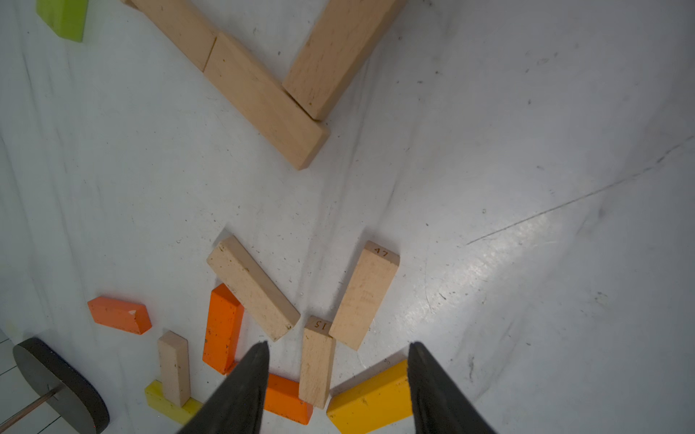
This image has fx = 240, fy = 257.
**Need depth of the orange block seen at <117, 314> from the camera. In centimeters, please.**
28.8

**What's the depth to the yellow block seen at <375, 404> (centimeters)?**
18.6

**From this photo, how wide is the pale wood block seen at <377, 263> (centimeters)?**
2.4

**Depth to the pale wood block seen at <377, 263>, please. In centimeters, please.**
15.6

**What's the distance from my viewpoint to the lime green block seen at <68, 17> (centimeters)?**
19.3

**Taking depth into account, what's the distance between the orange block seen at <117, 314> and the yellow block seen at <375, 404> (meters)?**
0.308

